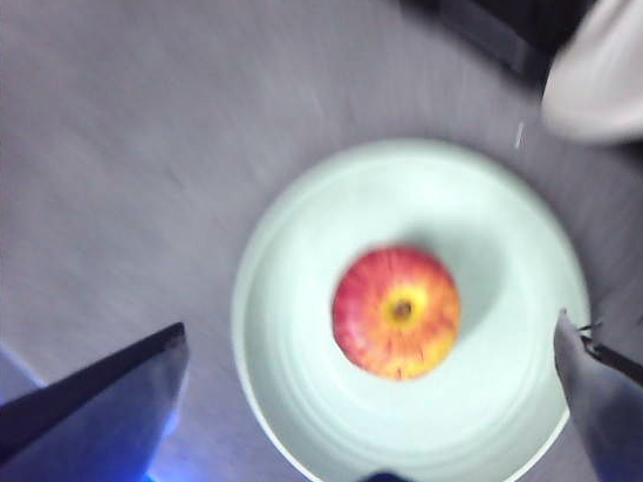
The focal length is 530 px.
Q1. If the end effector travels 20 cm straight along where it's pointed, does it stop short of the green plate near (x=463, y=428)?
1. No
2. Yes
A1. 1.

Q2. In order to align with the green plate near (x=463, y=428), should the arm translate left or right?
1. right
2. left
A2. 1.

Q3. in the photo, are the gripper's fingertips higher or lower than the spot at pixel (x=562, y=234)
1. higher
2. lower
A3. 2.

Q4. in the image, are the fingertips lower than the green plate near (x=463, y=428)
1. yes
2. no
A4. 2.

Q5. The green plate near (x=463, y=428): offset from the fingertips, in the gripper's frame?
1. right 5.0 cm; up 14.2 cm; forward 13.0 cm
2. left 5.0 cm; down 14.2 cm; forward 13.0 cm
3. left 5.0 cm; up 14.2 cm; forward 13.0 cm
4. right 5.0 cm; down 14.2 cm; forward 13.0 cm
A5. 4.

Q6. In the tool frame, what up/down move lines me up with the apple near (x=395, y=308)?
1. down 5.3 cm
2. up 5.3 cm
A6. 1.

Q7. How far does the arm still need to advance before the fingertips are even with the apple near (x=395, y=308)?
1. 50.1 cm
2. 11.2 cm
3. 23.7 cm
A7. 2.

